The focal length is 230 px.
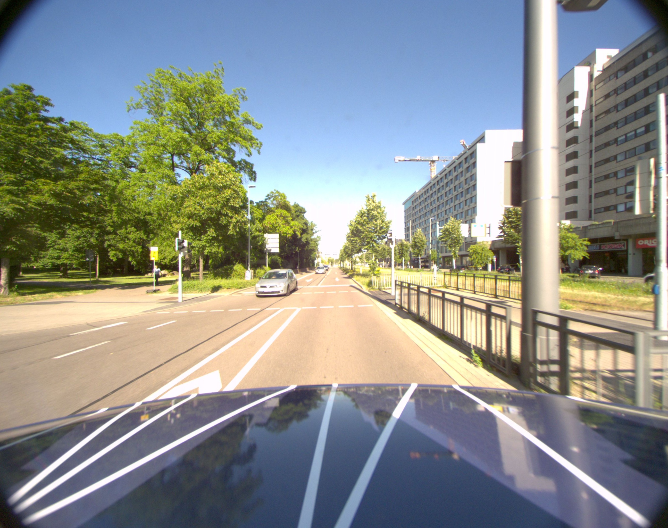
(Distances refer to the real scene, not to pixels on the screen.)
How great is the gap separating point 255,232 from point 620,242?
44.3 m

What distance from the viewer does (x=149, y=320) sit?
8.16m

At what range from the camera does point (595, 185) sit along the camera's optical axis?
138 ft

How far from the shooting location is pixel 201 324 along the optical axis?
7313mm

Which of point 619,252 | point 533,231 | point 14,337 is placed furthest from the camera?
point 619,252

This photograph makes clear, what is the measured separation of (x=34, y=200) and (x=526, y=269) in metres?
20.1

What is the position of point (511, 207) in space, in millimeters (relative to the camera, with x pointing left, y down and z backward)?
(-2181, -728, -2898)

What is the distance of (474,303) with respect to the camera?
950 cm

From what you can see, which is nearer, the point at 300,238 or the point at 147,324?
the point at 147,324

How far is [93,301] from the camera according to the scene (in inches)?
483

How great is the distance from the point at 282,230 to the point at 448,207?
61525mm

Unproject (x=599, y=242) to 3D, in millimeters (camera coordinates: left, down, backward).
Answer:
(-39545, -3637, -35068)

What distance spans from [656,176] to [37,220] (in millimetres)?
24230

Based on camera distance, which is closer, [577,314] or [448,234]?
[577,314]

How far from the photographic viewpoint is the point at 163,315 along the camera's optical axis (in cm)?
909

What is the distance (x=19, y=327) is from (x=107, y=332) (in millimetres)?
3426

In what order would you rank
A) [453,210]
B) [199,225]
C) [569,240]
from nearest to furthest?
[199,225] < [569,240] < [453,210]

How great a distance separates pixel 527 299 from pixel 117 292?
21.6 metres

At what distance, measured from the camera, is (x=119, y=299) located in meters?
13.1

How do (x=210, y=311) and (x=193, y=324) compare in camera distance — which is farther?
(x=210, y=311)

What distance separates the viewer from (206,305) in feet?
36.3

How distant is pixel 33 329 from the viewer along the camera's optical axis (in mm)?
7158

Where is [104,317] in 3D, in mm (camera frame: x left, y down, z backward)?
(8622, 1885, -8773)
